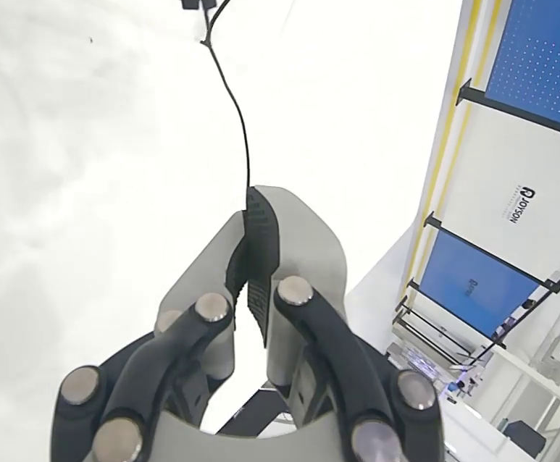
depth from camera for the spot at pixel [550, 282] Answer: ~2944 mm
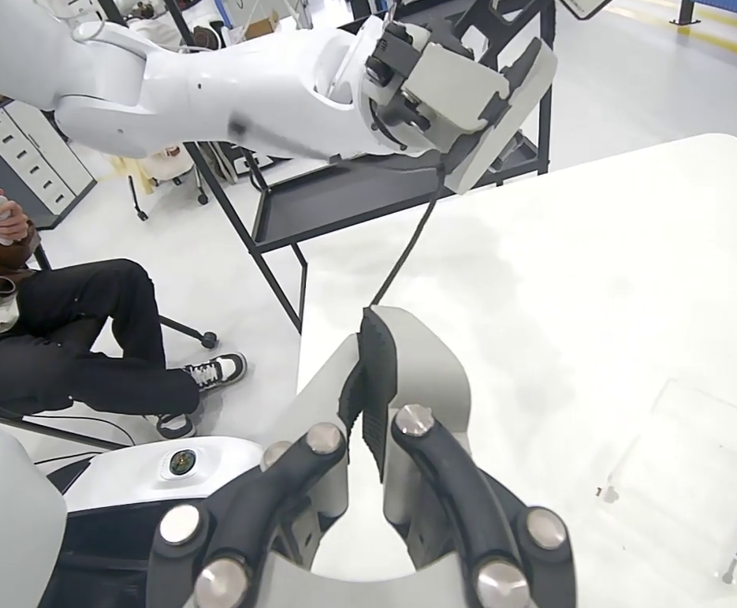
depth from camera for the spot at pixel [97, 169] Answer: ~2515 mm
